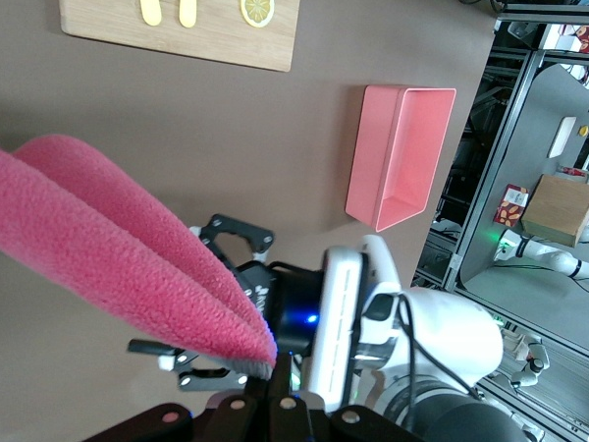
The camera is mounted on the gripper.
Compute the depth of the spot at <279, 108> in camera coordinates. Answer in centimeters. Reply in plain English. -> Measured from the camera, the spot at <279, 108> is 70.2cm away.
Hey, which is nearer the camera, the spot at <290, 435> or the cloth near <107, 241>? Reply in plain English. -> The spot at <290, 435> and the cloth near <107, 241> differ in depth, and the closer of them is the spot at <290, 435>.
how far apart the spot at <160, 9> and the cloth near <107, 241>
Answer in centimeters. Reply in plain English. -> Taking depth into account, the spot at <160, 9> and the cloth near <107, 241> are 44.2cm apart.
